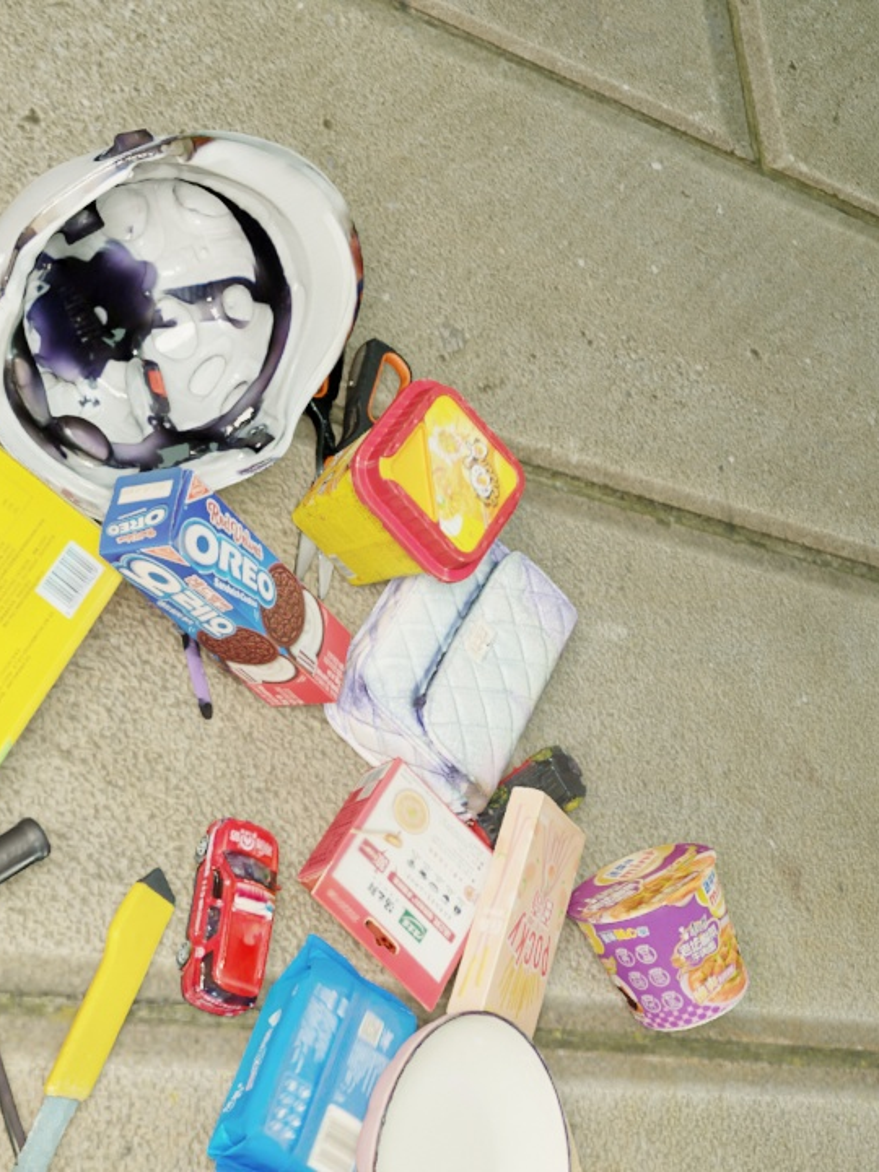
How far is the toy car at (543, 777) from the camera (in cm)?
107.1
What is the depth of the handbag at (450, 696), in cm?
105.4
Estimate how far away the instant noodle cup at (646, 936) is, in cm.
104.8
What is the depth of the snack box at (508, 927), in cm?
99.2
